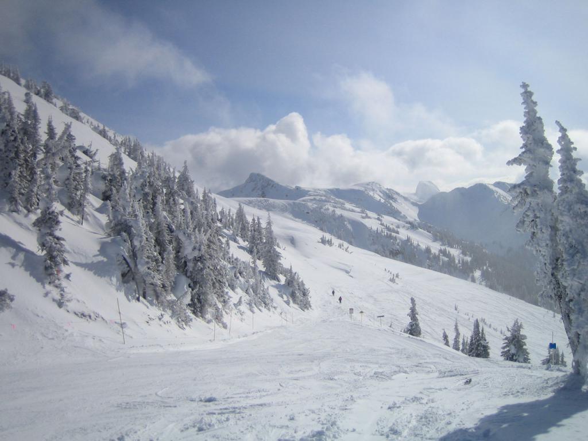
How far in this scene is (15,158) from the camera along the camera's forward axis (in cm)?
2995

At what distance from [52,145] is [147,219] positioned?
19.2 m

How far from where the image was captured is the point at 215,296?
122ft

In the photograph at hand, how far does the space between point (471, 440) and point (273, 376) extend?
344 inches

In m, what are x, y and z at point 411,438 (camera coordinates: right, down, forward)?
(2.81, 5.21, 7.47)

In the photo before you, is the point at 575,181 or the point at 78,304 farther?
the point at 78,304

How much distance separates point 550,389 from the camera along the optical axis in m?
10.7

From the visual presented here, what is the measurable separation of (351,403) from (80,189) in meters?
41.5

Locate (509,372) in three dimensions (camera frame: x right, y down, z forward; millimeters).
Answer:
(10029, 7065, 14547)

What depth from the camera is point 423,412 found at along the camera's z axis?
9.22 m

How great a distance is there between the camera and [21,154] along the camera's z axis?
3062cm

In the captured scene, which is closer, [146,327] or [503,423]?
[503,423]

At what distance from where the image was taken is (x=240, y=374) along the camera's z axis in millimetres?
14398

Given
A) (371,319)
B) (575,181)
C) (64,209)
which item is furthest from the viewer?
(371,319)

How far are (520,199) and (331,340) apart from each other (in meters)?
19.8

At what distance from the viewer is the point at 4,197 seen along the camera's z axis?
2803cm

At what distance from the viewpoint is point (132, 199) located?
1258 inches

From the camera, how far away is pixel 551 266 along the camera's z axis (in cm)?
1227

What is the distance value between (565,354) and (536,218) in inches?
3505

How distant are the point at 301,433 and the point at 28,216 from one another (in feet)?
107

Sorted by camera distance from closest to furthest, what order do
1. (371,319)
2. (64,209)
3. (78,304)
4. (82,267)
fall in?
(78,304), (82,267), (64,209), (371,319)

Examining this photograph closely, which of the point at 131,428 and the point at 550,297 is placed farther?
the point at 550,297

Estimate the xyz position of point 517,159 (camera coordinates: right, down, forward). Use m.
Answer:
(9.68, -2.65, 13.54)
